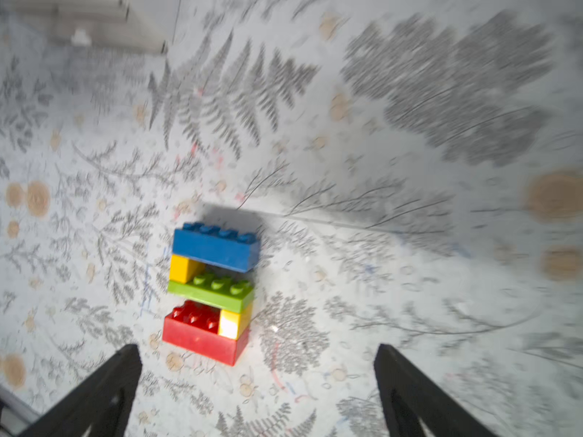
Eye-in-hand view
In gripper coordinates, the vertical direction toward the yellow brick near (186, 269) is down.
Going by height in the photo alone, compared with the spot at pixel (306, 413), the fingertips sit higher.
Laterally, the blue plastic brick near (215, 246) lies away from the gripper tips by 1.3 inches to the left.
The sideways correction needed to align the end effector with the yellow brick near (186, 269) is 2.2 inches to the left.
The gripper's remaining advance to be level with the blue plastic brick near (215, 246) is 3.6 inches.
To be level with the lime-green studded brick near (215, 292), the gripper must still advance 3.1 inches.
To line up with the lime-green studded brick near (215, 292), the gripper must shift left.
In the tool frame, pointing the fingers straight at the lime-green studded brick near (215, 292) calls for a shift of 1.3 inches to the left and 1.6 inches down.
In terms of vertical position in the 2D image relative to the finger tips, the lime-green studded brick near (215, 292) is further up.
